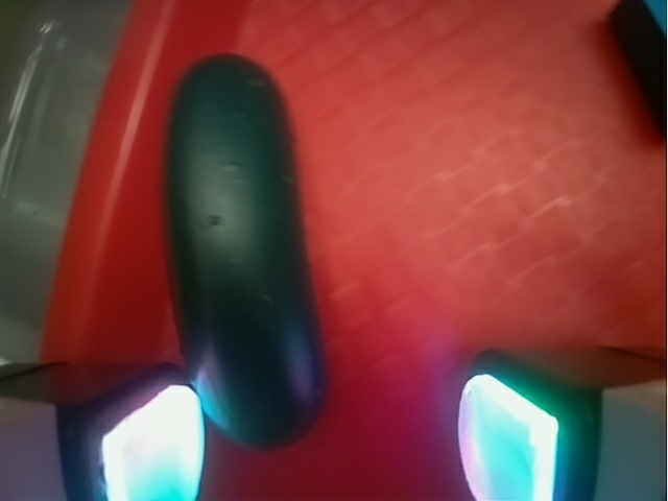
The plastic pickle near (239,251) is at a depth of 68mm.
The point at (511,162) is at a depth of 81mm.
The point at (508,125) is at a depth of 81mm.
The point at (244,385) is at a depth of 71mm.
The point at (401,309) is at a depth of 85mm.
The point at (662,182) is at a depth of 74mm.
